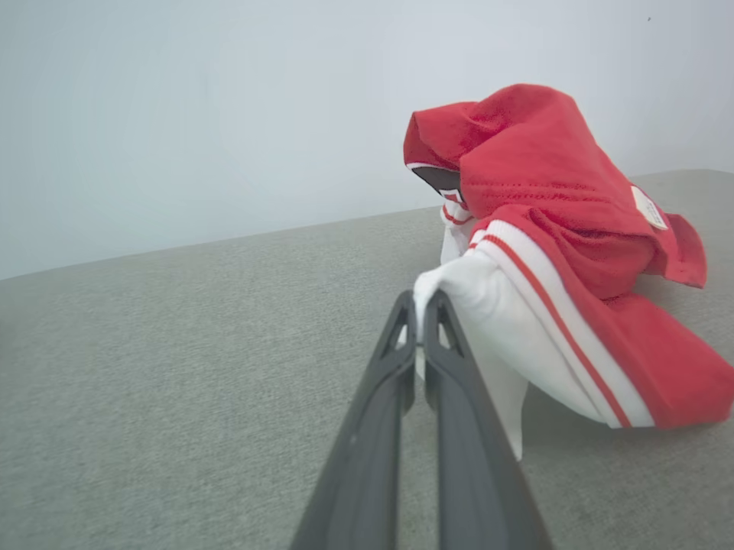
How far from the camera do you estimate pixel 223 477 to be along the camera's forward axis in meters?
0.167

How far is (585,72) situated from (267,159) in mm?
510

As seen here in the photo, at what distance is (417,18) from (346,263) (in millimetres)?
378

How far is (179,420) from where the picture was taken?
0.195 meters

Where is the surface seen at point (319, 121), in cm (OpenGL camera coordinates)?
(-6.3, 20.8, -51.5)

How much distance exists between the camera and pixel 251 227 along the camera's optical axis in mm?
559

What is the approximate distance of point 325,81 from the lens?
0.494 m

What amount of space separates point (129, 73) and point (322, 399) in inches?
18.33

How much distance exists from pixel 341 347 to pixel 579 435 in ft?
0.454

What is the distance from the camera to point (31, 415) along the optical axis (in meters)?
0.210

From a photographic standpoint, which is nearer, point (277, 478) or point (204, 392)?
point (277, 478)

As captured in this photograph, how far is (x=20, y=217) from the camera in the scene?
19.50 inches

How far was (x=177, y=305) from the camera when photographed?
11.15 inches

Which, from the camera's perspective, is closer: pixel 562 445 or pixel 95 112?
pixel 562 445

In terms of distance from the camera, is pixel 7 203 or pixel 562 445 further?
pixel 7 203

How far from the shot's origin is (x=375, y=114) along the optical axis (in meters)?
0.525

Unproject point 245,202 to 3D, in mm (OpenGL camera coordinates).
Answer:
(-168, 102, -543)
